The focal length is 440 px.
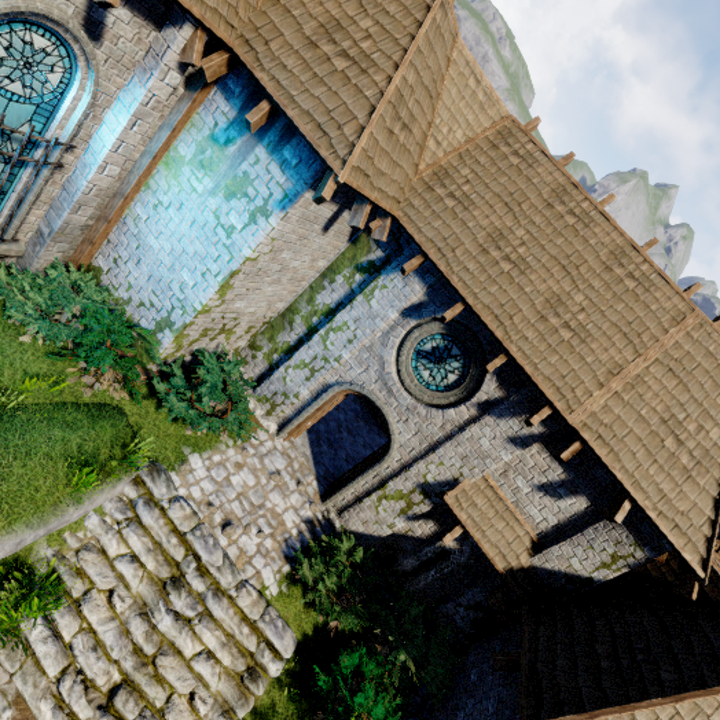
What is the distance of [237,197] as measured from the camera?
7.83 m

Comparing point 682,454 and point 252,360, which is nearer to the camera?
point 682,454

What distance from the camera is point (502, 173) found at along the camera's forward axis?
9.81 m

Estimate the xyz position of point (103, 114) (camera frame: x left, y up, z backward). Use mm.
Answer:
(4299, 4102, -7146)

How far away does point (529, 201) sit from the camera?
9713 millimetres

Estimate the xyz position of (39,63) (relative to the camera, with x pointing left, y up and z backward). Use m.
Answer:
(4.57, 4.21, -6.02)

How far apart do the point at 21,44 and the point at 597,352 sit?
34.9 feet

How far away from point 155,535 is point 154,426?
217cm

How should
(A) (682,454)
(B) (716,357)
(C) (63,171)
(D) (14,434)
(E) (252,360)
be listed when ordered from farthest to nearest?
(E) (252,360) → (B) (716,357) → (A) (682,454) → (C) (63,171) → (D) (14,434)

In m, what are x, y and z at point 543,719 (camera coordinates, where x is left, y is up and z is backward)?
(-2.66, -5.25, -6.59)

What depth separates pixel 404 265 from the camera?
30.1 feet

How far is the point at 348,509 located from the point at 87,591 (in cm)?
560

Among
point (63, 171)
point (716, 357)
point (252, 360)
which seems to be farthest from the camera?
point (252, 360)

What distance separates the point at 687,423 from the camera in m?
8.72

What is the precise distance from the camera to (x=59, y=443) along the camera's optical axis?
702cm

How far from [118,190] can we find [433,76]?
6.60 meters

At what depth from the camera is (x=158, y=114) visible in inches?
307

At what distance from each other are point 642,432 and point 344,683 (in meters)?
7.31

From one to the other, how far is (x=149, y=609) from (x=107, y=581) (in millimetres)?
845

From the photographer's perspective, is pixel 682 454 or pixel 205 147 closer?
pixel 205 147

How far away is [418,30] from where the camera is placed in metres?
7.37

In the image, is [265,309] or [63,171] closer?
[63,171]

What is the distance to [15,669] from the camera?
21.0ft
